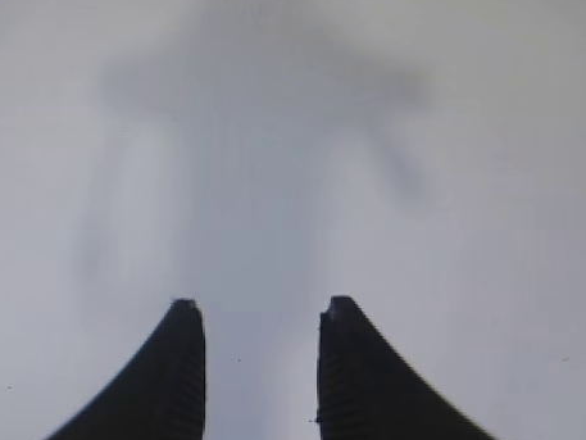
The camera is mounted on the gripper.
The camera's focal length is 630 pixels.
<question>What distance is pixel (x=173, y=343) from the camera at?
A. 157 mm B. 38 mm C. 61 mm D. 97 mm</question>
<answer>D. 97 mm</answer>
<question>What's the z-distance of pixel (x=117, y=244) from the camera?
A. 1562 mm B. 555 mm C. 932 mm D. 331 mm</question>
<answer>D. 331 mm</answer>
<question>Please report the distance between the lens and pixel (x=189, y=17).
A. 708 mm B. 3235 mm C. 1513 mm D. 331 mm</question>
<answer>D. 331 mm</answer>
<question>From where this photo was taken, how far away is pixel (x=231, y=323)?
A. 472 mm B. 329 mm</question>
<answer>B. 329 mm</answer>
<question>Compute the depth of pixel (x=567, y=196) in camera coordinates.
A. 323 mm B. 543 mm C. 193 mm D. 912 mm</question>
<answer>A. 323 mm</answer>
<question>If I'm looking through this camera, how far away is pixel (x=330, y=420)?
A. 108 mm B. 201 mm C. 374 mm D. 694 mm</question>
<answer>A. 108 mm</answer>
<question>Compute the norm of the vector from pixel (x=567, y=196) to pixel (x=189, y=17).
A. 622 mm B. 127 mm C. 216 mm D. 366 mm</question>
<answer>C. 216 mm</answer>
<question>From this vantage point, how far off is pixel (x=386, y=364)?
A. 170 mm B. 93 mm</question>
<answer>B. 93 mm</answer>
